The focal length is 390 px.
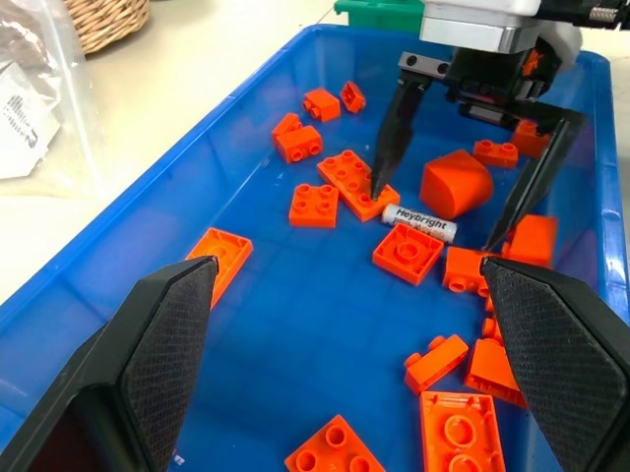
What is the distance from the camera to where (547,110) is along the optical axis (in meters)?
0.195

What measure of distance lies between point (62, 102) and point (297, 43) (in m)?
0.194

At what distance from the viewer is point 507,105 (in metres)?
0.204

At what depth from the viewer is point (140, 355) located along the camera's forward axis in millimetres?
61

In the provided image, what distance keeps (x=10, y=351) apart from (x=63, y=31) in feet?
0.874

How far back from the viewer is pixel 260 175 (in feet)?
0.958

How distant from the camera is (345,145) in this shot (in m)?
0.310

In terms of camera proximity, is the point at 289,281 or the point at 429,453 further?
the point at 289,281

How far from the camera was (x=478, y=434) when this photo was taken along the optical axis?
6.19 inches

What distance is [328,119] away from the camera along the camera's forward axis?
33.2 centimetres

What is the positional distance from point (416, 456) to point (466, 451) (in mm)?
22

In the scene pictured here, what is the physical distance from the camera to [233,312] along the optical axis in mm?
220

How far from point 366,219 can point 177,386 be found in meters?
0.195

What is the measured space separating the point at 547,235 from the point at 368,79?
0.211m

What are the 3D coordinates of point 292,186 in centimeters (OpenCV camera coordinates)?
(-1.6, -3.8, 28.2)

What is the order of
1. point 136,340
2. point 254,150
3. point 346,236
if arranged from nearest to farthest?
point 136,340
point 346,236
point 254,150

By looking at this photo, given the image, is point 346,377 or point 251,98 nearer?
point 346,377

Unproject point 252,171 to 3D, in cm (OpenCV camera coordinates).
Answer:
(-4.7, -5.1, 29.4)

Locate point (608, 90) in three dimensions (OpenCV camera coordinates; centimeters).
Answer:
(17.5, -8.9, 22.8)

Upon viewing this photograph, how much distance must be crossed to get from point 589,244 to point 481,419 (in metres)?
0.088

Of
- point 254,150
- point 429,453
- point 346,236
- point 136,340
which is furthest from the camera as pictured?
point 254,150

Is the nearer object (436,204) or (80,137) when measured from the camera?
(436,204)

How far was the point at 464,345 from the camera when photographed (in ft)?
0.596
